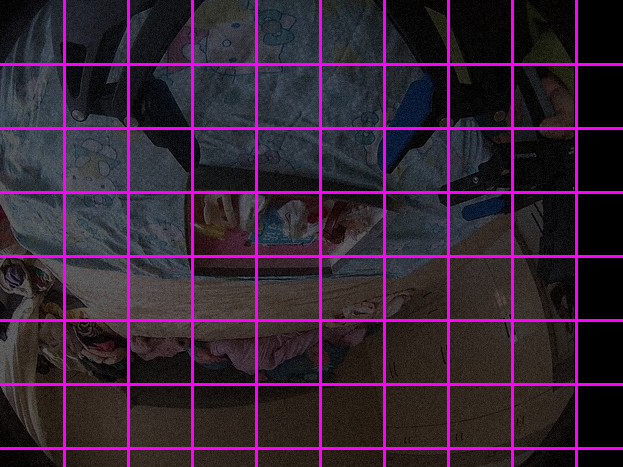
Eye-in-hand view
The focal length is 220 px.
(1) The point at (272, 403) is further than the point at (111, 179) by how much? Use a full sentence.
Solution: Behind the point at (111, 179), at a greater camera distance, sits the point at (272, 403), by 160.3 cm.
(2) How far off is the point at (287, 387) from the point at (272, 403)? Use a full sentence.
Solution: The vector from the point at (272, 403) to the point at (287, 387) has a length of 30.2 cm.
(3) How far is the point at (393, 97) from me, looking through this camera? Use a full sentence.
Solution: The point at (393, 97) lies at roughly 19.7 cm from the camera.
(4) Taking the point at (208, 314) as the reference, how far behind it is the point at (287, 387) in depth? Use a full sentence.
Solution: From the viewpoint, the point at (287, 387) is farther than the point at (208, 314) by approximately 108.1 cm.
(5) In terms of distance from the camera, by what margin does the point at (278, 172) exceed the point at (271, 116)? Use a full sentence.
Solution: With the point at (271, 116) set to zero depth, the point at (278, 172) sits at 5.9 cm.
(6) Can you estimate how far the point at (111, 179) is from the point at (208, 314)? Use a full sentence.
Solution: The point at (208, 314) and the point at (111, 179) sit about 65.4 cm from each other.
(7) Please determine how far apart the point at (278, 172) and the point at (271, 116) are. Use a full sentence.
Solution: The point at (271, 116) lies at a distance from the point at (278, 172) of about 7.5 cm.
